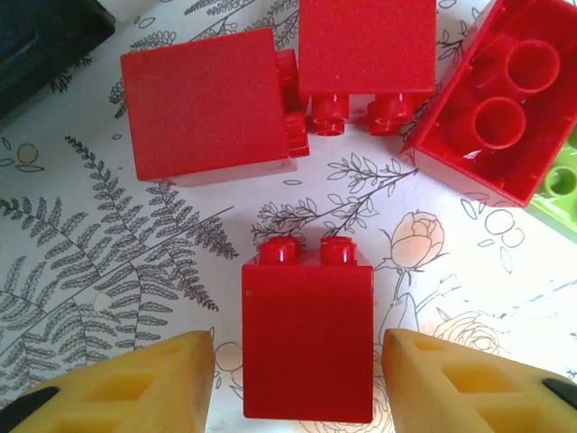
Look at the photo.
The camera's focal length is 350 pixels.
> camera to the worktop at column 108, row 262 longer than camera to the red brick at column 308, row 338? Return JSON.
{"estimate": true}
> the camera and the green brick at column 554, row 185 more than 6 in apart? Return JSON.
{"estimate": false}
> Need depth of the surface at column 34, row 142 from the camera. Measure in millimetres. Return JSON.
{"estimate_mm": 121}
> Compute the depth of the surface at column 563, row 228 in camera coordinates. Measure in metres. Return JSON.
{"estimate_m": 0.102}
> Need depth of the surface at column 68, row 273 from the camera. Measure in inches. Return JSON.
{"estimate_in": 4.8}
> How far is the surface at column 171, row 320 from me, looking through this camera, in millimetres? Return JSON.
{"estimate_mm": 119}
